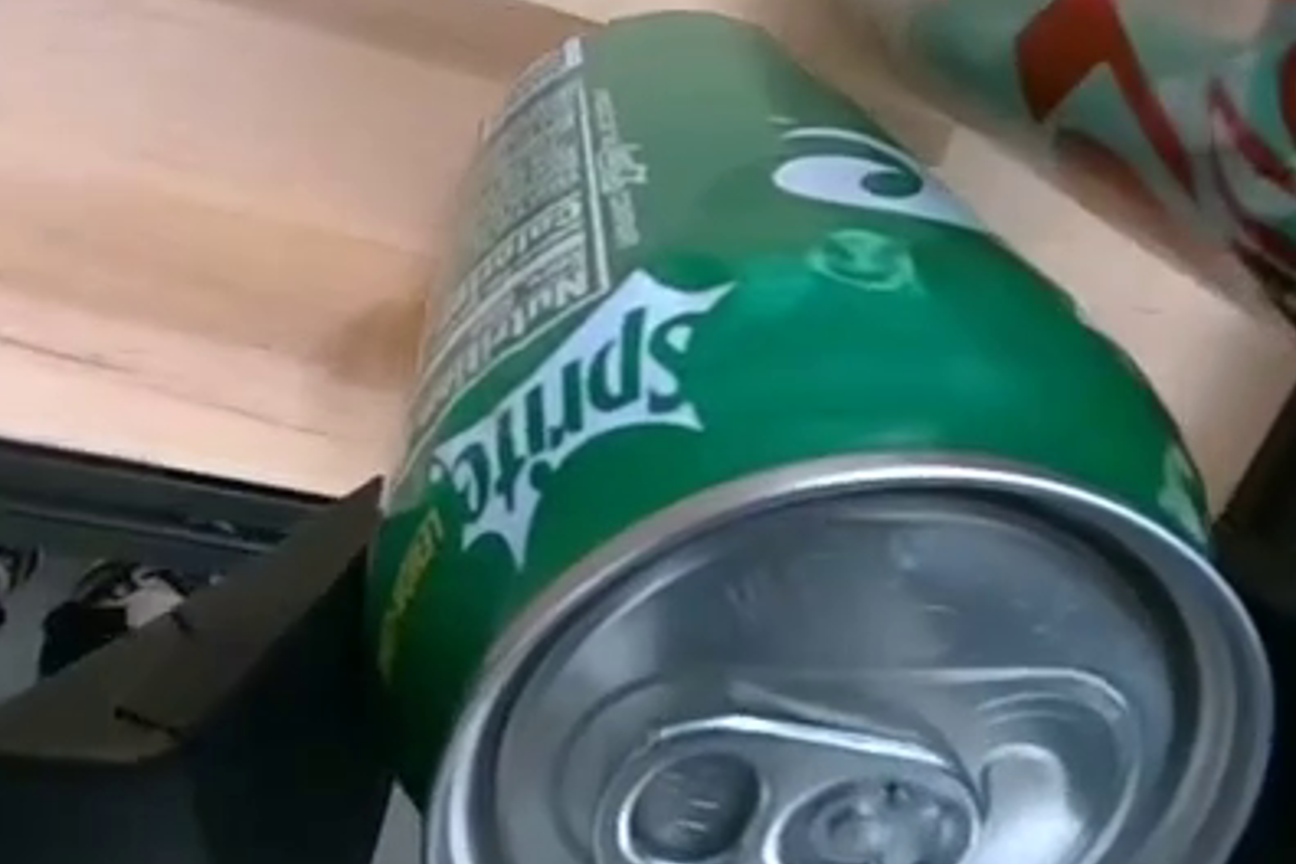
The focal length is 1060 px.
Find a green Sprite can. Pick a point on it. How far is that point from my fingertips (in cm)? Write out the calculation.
Where the fingertips would meet: pixel (784, 518), depth ~ 10.9 cm
Green Sprite can: pixel (760, 407), depth ~ 6.4 cm
Ahead = object depth - fingertip depth = 6.4 - 10.9 = -4.5 cm
Right of the fingertips ~ -0.6 cm
Down from the fingertips ~ -1.4 cm
Distance = sqrt(ahead**2 + right**2 + down**2) = sqrt((-4.5)**2 + (-0.6)**2 + (-1.4)**2) = 4.8 cm
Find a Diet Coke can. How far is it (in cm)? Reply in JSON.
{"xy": [1186, 47], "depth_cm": 7.6}
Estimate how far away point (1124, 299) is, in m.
0.196
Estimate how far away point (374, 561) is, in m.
0.080
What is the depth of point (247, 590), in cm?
7.7
